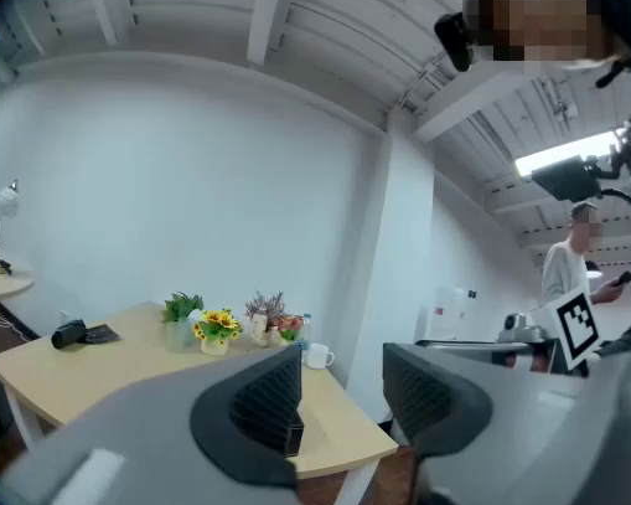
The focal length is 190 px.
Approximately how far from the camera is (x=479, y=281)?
217.1 cm

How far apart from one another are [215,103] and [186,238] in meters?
1.107

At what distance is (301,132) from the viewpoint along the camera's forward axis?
144.7 cm

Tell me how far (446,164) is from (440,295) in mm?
1817

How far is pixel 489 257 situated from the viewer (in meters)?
2.330

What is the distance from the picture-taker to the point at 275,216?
133.1cm

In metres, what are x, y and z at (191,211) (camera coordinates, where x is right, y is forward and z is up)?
(-0.840, 1.168, 0.277)

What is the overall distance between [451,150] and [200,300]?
317.8 cm

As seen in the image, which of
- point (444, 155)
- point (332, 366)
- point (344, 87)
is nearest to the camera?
point (332, 366)

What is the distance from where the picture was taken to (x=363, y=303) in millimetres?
1207

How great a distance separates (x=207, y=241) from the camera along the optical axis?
1.189 metres

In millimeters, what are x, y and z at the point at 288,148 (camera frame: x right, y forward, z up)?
(-232, 1398, 826)

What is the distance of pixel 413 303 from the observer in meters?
1.315

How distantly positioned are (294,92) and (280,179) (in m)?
0.886

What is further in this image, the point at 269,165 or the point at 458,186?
the point at 458,186

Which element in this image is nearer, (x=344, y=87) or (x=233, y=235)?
(x=233, y=235)

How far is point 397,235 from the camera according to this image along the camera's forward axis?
1338 mm

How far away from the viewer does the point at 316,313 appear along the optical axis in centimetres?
135.0

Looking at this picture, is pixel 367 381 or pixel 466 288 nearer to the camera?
pixel 367 381

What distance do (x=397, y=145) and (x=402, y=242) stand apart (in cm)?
92.4

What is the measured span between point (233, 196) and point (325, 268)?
32.85 inches

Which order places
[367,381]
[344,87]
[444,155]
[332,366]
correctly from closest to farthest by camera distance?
[367,381], [332,366], [344,87], [444,155]

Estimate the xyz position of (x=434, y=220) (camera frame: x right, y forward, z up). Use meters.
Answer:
(1.380, 1.907, 0.394)
